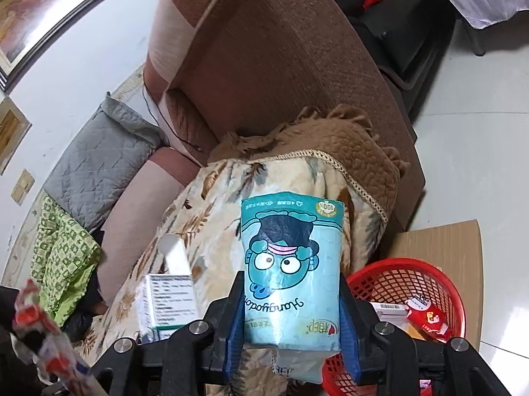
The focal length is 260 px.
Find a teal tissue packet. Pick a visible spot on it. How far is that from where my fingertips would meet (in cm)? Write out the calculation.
Where the fingertips would meet: at (289, 283), depth ≈ 12.9 cm
Teal tissue packet: at (291, 233), depth ≈ 11.2 cm
Ahead = object depth - fingertip depth = 11.2 - 12.9 = -1.7 cm
Right of the fingertips ≈ 0.0 cm
Down from the fingertips ≈ -2.7 cm
Total distance = √(ahead² + right² + down²) = √((-1.7)² + 0.0² + (-2.7)²) = 3.2 cm
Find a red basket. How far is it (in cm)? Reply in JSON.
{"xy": [391, 280], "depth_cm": 35.7}
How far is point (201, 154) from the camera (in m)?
1.02
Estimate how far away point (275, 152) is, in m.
0.54
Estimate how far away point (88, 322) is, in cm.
76.7
